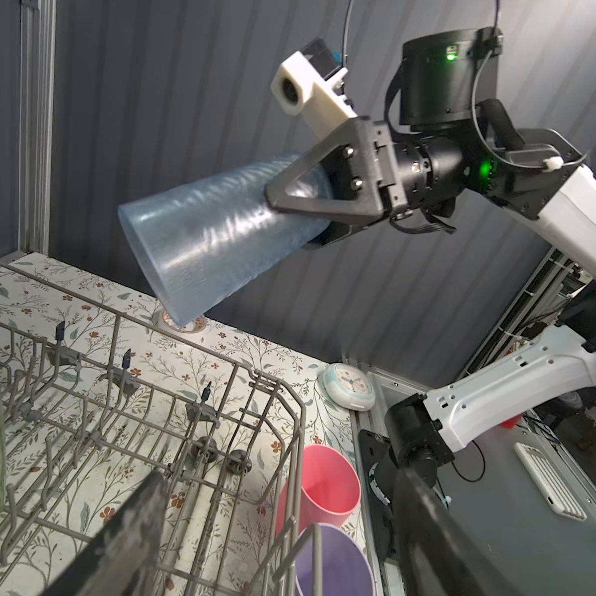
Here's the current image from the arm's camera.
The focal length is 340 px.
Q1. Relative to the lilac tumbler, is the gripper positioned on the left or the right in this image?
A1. left

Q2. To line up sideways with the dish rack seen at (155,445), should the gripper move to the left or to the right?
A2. left

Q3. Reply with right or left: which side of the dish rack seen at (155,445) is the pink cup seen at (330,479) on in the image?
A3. right

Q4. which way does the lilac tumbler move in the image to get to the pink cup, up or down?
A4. up

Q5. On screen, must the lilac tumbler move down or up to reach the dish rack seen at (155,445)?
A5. up

